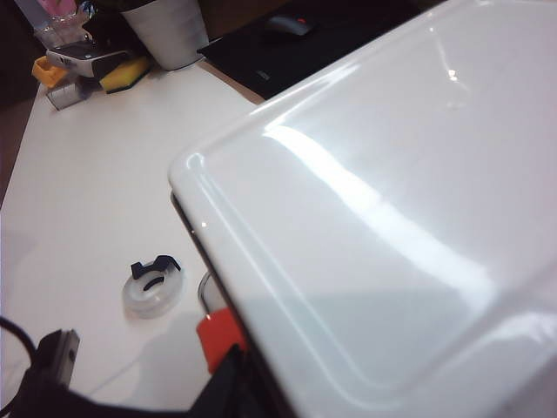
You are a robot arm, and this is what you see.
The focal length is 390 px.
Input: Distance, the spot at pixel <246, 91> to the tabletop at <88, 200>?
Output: about 11.1 inches
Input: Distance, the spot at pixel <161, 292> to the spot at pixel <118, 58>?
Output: about 31.2 inches
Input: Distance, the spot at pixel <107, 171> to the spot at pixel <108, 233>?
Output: about 6.4 inches
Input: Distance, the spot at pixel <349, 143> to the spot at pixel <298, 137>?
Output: about 0.7 inches
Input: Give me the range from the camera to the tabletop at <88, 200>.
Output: about 20.3 inches
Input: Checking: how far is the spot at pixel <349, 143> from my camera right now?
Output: about 4.9 inches
